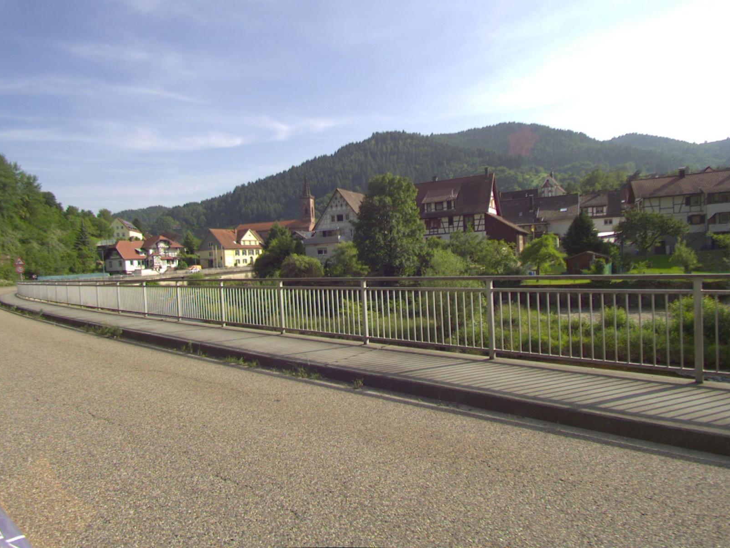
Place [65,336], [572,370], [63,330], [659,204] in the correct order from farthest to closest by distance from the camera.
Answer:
1. [659,204]
2. [572,370]
3. [63,330]
4. [65,336]

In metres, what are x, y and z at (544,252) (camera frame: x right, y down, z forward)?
(16.81, -1.99, 43.86)

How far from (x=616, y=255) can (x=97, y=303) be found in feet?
168

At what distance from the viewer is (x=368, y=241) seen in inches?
1889

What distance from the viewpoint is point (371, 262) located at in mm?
48469

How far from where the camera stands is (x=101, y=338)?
12110 millimetres

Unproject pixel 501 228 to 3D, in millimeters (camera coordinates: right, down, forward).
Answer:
(18846, -6166, 64362)

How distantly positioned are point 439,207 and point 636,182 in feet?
91.2

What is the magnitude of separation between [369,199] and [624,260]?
30.4m

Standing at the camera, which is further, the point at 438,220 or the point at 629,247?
the point at 438,220

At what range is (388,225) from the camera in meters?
47.1

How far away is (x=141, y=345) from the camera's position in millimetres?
10493

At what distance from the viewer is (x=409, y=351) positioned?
111 ft

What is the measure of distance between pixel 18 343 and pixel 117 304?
4.86 meters

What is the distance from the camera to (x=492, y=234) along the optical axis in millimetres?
64914

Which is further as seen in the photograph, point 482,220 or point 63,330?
point 482,220

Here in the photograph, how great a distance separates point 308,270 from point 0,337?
156 feet

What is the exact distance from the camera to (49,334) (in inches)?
514

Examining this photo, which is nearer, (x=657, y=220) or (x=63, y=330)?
(x=63, y=330)

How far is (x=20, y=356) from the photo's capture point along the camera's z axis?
9.25 metres

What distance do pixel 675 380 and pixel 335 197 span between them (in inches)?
2184

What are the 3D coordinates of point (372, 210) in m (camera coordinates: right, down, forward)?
(0.69, -6.61, 48.77)

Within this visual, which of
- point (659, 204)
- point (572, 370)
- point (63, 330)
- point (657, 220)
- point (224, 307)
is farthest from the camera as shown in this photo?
point (659, 204)
